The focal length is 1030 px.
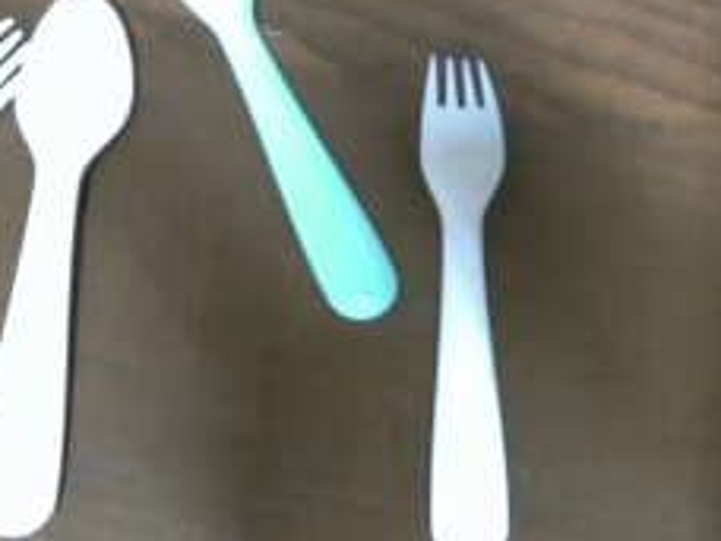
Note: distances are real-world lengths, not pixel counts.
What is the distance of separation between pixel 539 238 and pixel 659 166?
4.8cm

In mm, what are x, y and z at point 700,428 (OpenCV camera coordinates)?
(102, 47, 299)

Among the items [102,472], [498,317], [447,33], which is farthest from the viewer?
[447,33]

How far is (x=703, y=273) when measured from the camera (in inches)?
12.44

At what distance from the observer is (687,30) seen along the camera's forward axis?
0.345 m

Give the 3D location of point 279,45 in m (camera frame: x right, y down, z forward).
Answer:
(-0.025, -0.070, 0.335)

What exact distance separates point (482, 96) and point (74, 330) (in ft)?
0.471

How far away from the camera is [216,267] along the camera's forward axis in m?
0.309

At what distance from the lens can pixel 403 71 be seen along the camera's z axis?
1.097 feet

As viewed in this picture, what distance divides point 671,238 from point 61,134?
189 mm

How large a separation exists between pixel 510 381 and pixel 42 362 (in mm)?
134

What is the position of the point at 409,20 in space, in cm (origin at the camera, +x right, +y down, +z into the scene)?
(1.7, -8.0, 34.1)

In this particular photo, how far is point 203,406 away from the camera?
0.295m

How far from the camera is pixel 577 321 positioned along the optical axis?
0.309 m

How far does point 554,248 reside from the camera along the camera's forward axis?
31.6 centimetres

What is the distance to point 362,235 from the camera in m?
0.311

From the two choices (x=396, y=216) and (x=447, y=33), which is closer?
(x=396, y=216)

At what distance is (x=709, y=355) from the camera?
0.307 m

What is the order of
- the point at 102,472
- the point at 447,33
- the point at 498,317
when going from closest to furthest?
the point at 102,472
the point at 498,317
the point at 447,33

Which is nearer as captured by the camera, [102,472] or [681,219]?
[102,472]

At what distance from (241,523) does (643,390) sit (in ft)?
0.408

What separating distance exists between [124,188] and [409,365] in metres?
0.100

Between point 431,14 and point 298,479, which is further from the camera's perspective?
point 431,14
